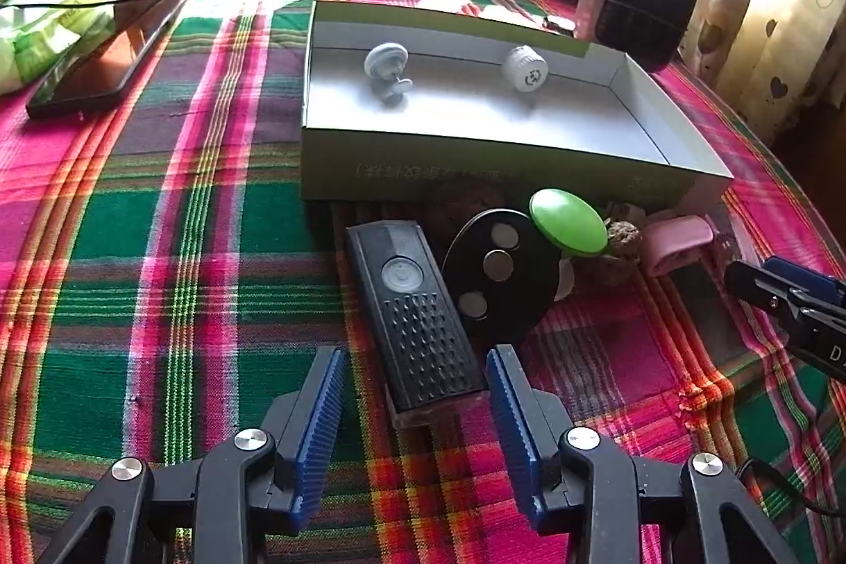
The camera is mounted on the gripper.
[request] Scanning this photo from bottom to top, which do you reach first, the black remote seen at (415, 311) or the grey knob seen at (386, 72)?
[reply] the black remote
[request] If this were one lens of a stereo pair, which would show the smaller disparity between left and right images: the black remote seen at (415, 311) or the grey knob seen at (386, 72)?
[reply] the grey knob
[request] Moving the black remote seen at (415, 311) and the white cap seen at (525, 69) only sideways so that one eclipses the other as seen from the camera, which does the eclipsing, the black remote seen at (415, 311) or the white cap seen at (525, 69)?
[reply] the black remote
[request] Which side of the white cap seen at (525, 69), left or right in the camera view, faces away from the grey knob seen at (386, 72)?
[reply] right
